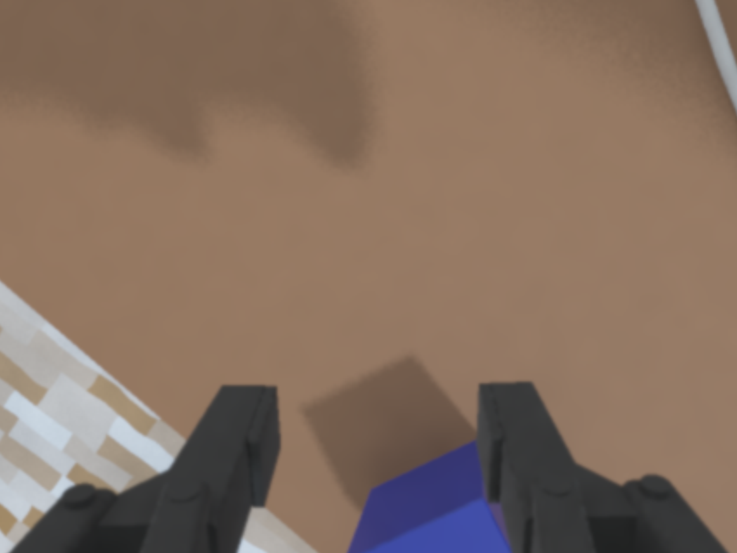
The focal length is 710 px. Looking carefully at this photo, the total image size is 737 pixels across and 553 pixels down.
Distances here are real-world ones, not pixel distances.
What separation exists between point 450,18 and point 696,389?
0.160m

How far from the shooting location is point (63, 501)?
104 mm

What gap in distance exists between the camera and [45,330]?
282 millimetres

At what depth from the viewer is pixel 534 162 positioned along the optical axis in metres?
0.248

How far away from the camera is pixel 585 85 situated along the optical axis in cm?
24.4

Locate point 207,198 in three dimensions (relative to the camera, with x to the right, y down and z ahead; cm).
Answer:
(-5.9, -2.9, 26.7)

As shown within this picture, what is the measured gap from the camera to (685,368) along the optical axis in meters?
0.246

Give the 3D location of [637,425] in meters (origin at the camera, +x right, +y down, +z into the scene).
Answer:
(0.098, 0.055, 0.250)

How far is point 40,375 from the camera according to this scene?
0.933 ft

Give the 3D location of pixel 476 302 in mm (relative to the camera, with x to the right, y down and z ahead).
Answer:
(40, 10, 255)

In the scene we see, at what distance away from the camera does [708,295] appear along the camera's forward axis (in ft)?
0.797

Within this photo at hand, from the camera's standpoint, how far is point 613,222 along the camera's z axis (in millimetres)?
246

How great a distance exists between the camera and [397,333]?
26.1cm
